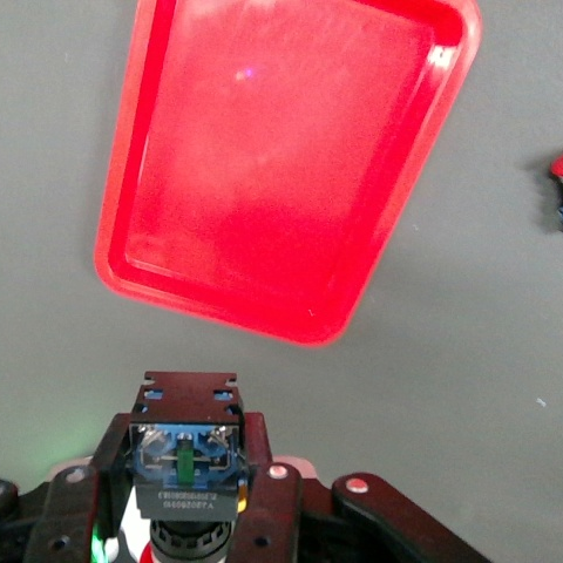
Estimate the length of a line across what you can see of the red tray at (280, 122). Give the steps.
True span ≈ 26.7 cm
Edges: (118, 124), (417, 177)
Span in the image = sqrt((417 - 118)^2 + (177 - 124)^2) = 304 px
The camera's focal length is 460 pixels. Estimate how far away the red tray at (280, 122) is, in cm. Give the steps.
Depth = focal length * true span / span in the image = 460 * 26.7 / 304 = 40.4 cm
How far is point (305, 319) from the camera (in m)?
0.480
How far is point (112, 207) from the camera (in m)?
0.429
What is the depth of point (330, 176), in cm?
42.6
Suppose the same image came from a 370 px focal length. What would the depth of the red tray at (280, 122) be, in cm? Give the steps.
Depth = focal length * true span / span in the image = 370 * 26.7 / 304 = 32.5 cm
